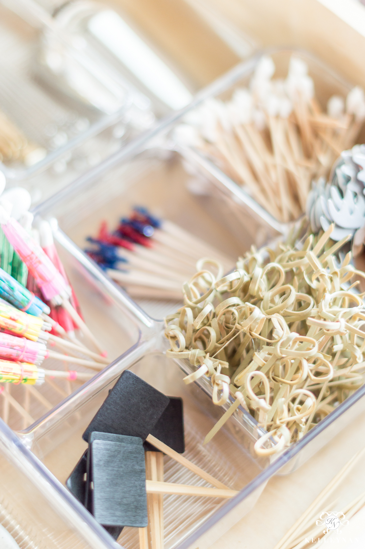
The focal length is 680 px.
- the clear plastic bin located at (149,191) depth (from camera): 35 cm
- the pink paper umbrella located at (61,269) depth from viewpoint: 28 cm
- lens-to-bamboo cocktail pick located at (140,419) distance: 26 cm
